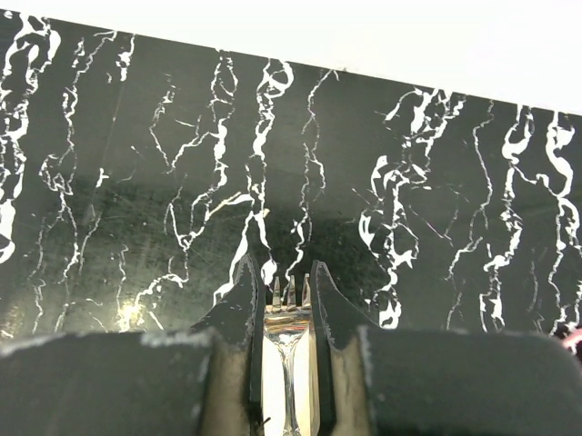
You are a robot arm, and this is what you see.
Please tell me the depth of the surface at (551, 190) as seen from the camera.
Approximately 12.1in.
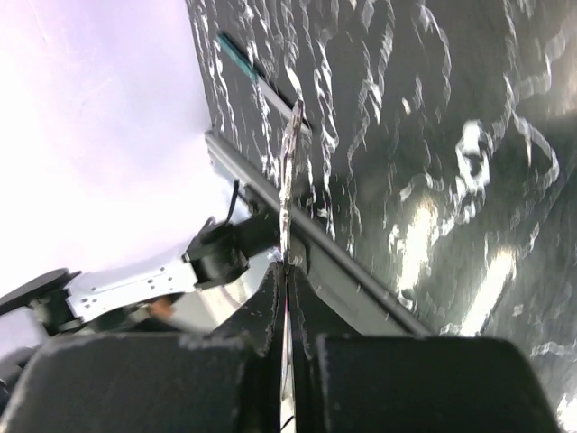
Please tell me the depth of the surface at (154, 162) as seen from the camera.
Approximately 29.1in.
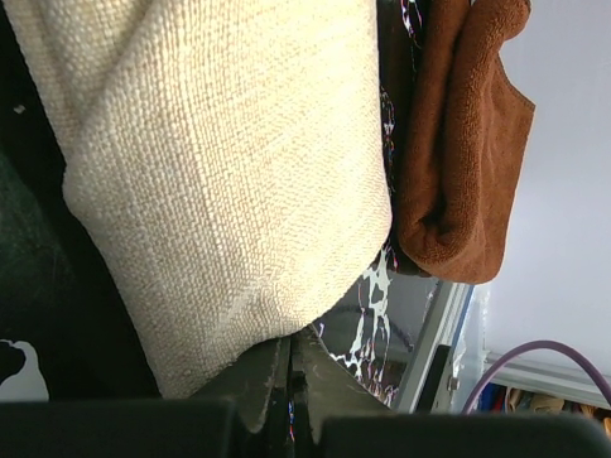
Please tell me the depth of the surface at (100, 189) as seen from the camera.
Approximately 3.1in.
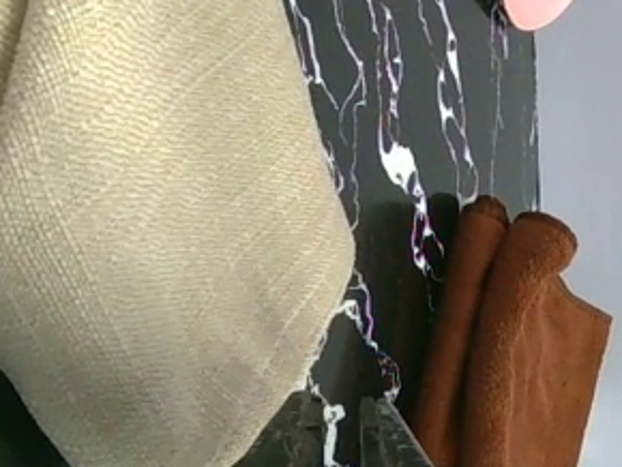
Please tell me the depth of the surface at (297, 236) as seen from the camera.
Approximately 6.8in.
